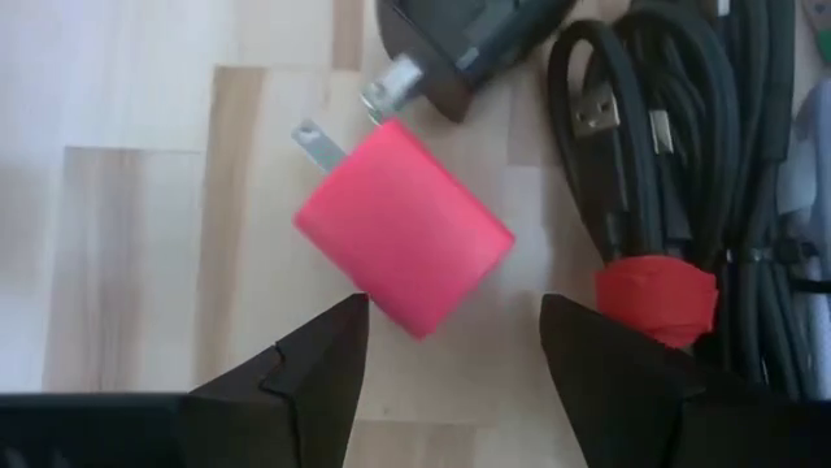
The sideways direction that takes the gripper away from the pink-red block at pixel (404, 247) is right.
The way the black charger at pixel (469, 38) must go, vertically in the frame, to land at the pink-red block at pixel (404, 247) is down.
